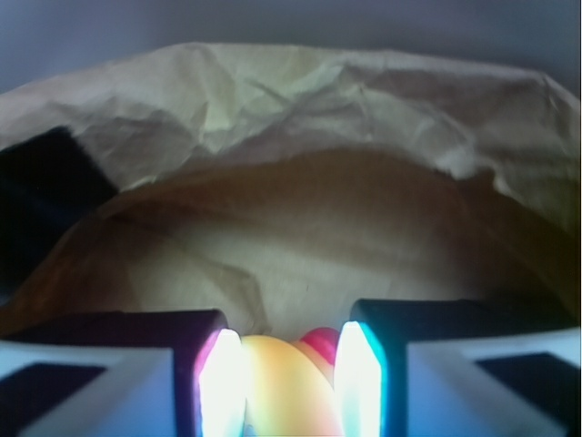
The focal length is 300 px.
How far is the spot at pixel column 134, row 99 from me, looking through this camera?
6.0 cm
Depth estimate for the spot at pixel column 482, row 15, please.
14.1 cm
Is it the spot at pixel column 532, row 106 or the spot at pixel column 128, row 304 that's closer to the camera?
The spot at pixel column 532, row 106
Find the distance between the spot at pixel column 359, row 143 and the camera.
7.3 cm
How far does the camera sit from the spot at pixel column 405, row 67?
6.0 cm
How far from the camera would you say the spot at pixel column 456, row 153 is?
7.3 cm
